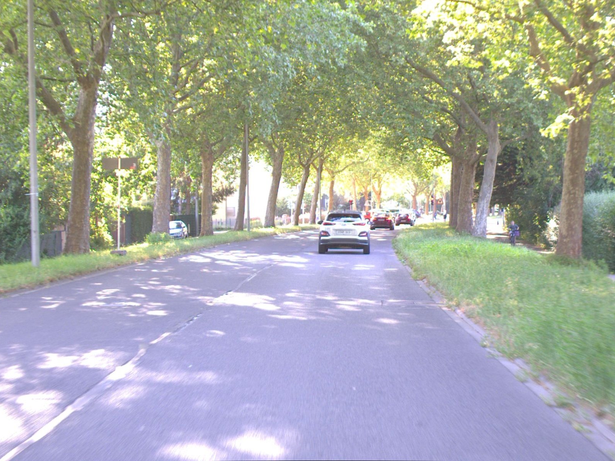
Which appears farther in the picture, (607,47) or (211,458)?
(607,47)

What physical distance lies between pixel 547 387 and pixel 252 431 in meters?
3.38

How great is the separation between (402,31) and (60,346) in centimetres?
4398

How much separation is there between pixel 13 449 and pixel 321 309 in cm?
1164

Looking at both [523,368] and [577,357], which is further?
[523,368]

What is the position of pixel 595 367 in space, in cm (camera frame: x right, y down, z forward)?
(219, 103, 1000)

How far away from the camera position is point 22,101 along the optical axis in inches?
1640

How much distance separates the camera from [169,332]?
16.0 meters

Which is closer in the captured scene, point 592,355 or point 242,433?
point 242,433

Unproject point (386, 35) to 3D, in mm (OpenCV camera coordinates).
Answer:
(3628, -8908, 60404)

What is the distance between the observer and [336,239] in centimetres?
4561

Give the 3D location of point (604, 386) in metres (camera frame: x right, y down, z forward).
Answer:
(2.23, 1.16, 9.86)

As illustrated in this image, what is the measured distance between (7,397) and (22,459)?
8.43 feet

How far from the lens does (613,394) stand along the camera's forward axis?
387 inches

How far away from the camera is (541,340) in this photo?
12896 millimetres

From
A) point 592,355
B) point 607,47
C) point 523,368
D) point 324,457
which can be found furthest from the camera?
point 607,47

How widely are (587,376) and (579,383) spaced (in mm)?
562

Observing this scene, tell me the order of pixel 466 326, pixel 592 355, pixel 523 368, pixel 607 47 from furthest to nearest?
pixel 607 47 → pixel 466 326 → pixel 523 368 → pixel 592 355

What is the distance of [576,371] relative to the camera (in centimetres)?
1035

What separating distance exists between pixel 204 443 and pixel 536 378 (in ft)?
13.8

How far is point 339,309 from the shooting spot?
778 inches

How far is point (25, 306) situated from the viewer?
1954 centimetres

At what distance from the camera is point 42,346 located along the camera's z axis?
47.1ft
